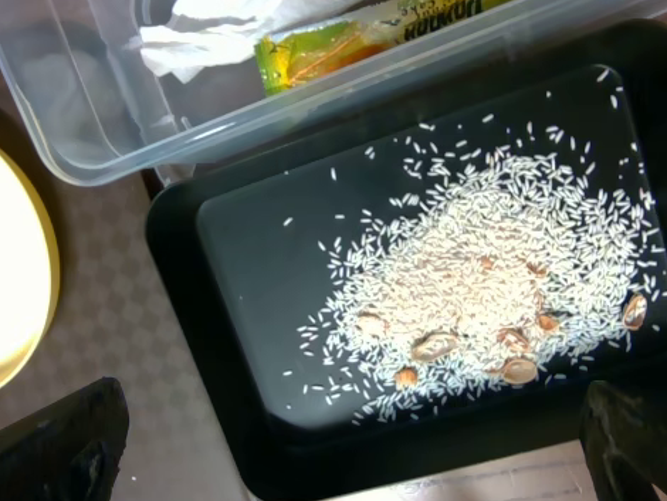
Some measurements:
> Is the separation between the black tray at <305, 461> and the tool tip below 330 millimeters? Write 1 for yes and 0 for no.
1
